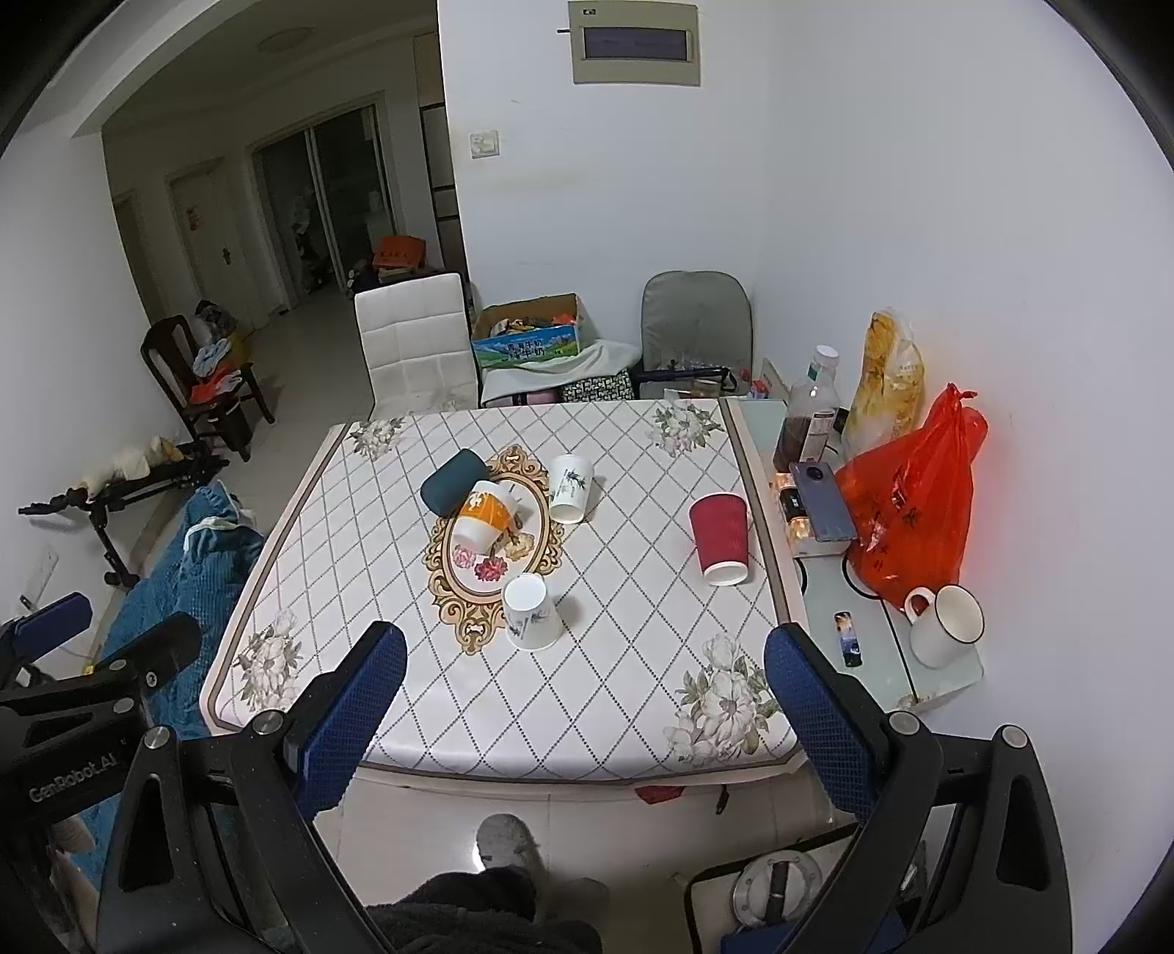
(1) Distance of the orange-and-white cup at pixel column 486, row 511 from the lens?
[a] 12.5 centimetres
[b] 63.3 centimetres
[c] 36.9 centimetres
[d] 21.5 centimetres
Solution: b
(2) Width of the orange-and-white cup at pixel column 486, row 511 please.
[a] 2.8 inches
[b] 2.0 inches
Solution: a
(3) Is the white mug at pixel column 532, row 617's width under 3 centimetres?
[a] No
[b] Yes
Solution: a
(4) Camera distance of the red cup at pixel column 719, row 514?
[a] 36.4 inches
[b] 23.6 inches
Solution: b
